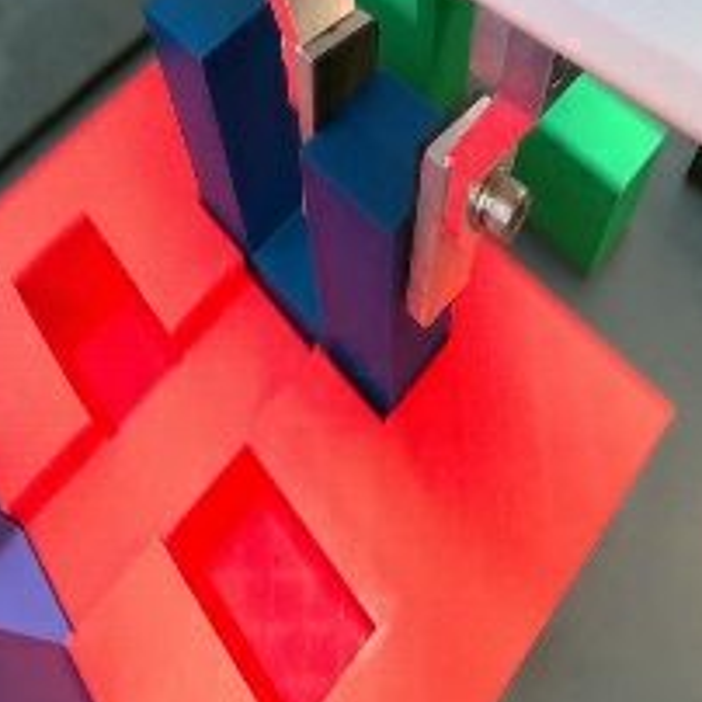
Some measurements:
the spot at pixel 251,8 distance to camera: 15.9 centimetres.
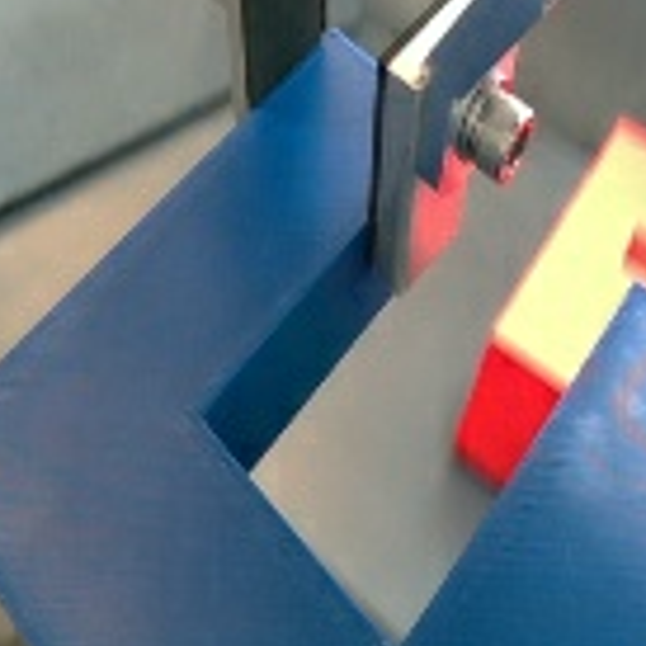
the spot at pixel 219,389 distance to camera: 12.2 centimetres.
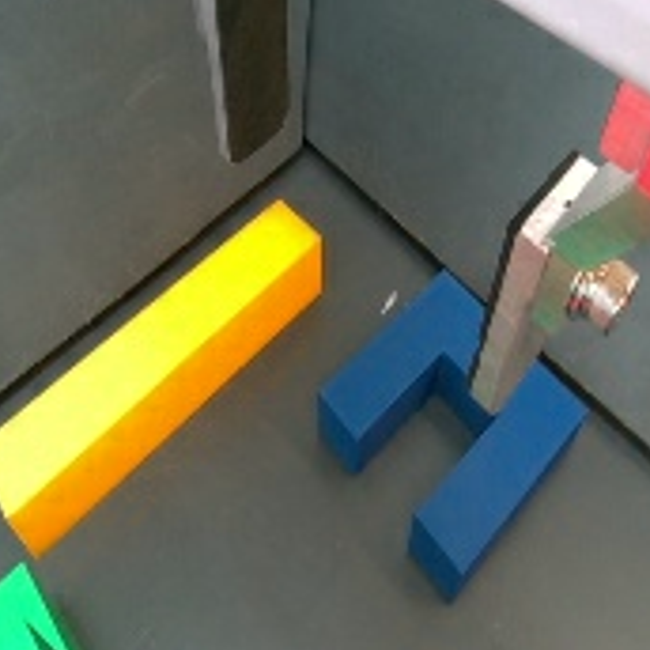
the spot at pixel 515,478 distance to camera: 28.6 centimetres.
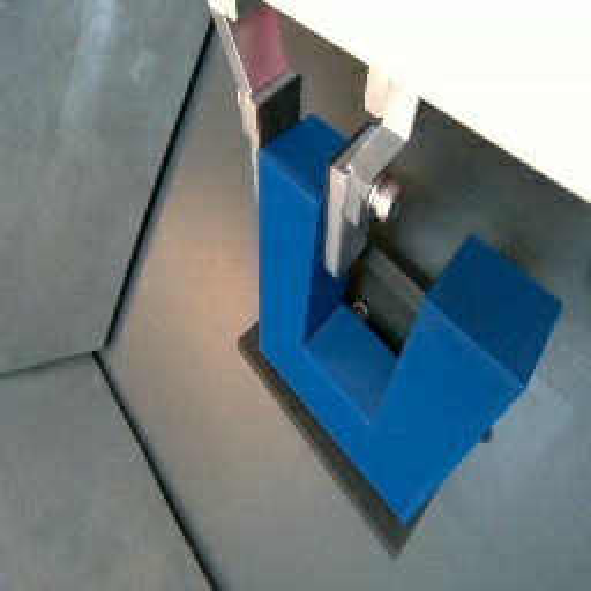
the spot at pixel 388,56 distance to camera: 7.6 centimetres.
